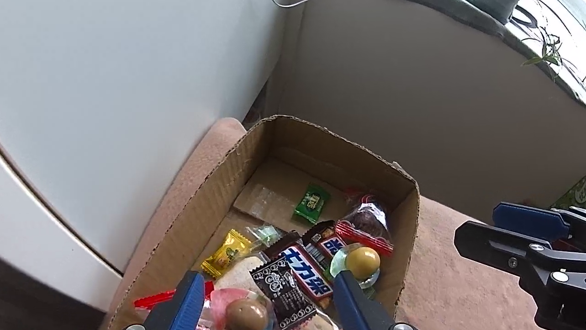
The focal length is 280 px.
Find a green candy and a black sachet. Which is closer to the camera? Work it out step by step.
Green candy: at (311, 204), depth ≈ 27.8 cm
Black sachet: at (283, 302), depth ≈ 18.5 cm
Depths: 18.5 < 27.8
Closer to the camera: black sachet
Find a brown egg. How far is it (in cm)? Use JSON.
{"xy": [246, 316], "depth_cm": 17.4}
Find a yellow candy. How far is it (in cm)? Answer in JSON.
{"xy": [226, 254], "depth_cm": 23.8}
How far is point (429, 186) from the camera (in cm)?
83.9
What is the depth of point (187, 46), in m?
0.226
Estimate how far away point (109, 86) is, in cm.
15.1
